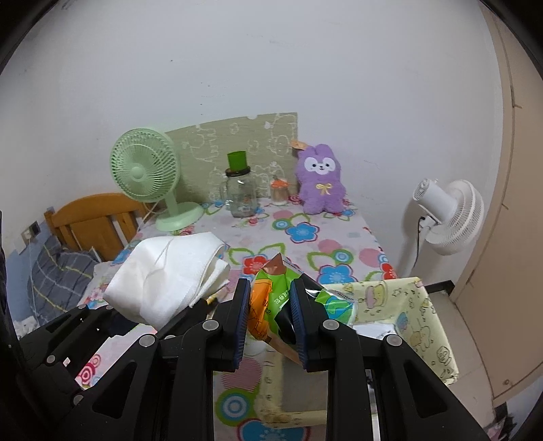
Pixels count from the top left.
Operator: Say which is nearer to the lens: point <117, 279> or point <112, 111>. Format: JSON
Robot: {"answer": "point <117, 279>"}
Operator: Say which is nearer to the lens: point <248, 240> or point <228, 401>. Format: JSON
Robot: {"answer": "point <228, 401>"}
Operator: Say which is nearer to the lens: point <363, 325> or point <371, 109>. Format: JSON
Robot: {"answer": "point <363, 325>"}
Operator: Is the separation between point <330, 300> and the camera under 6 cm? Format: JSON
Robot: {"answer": false}
